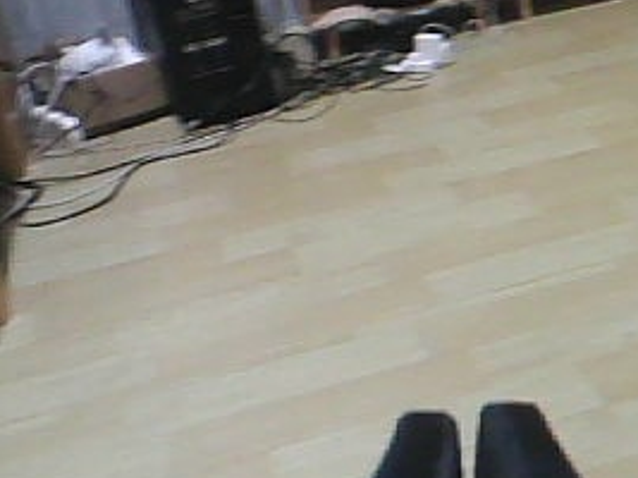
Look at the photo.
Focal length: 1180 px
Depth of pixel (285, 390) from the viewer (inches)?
74.5 inches.
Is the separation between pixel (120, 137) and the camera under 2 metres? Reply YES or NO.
NO.
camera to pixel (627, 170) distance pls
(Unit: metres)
2.387 metres.
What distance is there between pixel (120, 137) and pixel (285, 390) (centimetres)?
139.7 centimetres.
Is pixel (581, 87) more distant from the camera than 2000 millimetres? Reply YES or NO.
YES.
